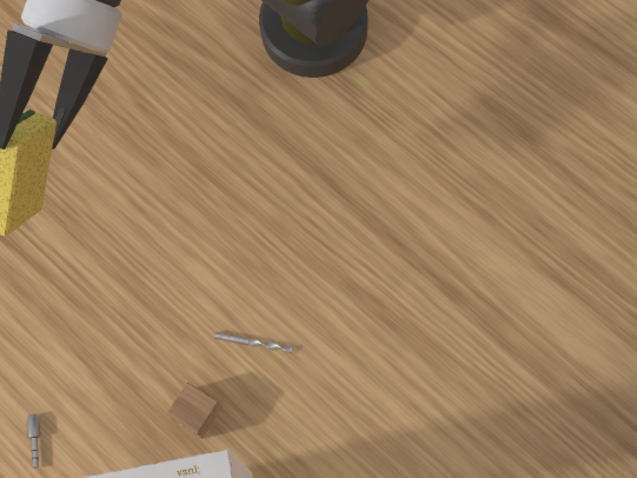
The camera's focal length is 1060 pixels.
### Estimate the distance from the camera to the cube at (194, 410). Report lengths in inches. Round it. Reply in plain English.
Relative to the camera, the cube at (194, 410) sits at a depth of 40 in.

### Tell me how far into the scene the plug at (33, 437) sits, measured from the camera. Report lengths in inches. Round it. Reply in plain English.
Seen from the camera, the plug at (33, 437) lies at a depth of 41 in.

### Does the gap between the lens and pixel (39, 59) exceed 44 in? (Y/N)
N.

